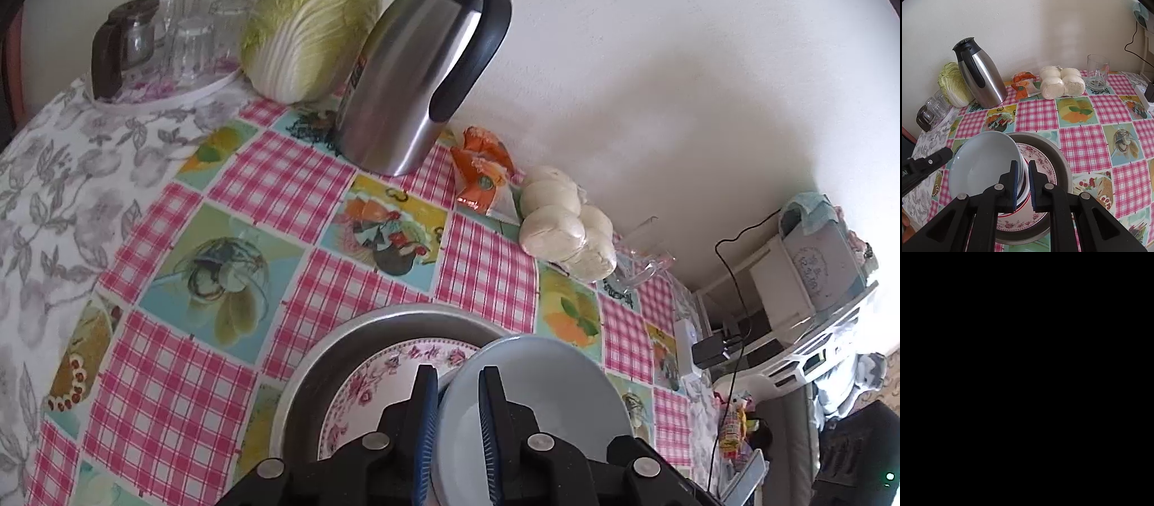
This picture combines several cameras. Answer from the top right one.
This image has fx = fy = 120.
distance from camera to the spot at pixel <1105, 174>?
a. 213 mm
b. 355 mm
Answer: a
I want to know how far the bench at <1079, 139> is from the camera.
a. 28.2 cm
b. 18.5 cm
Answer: a
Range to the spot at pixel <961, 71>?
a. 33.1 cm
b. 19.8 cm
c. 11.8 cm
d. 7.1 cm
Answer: a
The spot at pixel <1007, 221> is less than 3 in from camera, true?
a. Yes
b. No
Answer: b
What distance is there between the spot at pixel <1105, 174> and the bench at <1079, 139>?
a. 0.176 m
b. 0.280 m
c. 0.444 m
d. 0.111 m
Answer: d
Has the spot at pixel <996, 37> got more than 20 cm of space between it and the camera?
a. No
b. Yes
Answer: b
